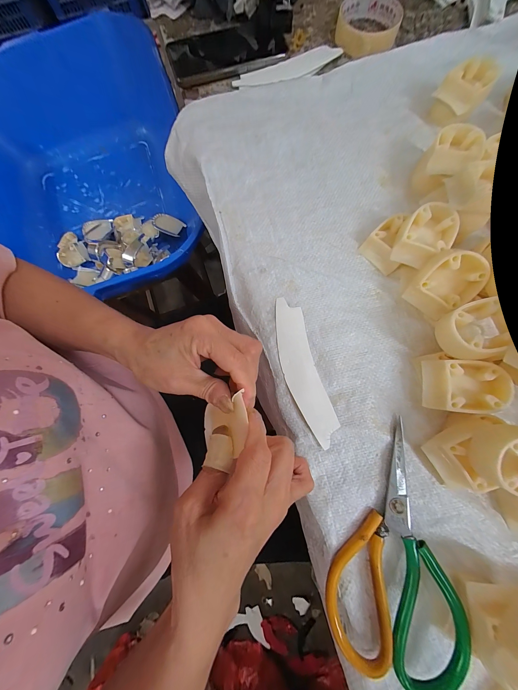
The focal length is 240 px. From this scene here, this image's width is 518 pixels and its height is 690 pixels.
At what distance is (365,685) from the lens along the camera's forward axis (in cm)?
19.9

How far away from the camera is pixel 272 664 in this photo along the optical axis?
0.772m

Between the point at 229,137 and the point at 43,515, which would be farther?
the point at 229,137

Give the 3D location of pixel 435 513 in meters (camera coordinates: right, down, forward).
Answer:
(0.161, 0.153, 0.215)

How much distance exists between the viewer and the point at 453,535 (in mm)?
210

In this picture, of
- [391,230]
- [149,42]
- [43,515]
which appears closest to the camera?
[43,515]

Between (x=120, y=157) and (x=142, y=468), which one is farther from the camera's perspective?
(x=120, y=157)

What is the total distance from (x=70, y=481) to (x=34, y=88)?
2.893 feet

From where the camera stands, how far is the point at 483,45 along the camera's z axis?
32.0 centimetres

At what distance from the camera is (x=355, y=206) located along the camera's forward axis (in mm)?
287

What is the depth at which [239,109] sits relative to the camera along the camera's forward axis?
0.309 m

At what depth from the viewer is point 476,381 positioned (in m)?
0.213

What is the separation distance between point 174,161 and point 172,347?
29.3cm

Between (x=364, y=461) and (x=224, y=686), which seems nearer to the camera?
(x=364, y=461)

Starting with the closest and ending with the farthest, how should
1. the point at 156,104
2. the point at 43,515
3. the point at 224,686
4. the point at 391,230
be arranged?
the point at 43,515 < the point at 391,230 < the point at 156,104 < the point at 224,686

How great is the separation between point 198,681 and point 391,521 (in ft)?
0.573

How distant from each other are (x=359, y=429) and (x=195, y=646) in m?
0.191

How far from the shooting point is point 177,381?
0.180 m

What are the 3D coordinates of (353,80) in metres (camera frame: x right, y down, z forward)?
(0.131, -0.364, 0.322)

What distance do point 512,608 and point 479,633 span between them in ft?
0.104

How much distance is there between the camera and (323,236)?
27.8cm

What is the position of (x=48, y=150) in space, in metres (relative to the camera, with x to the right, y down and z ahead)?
(-0.527, -0.490, 0.599)

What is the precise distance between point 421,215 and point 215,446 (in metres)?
0.292
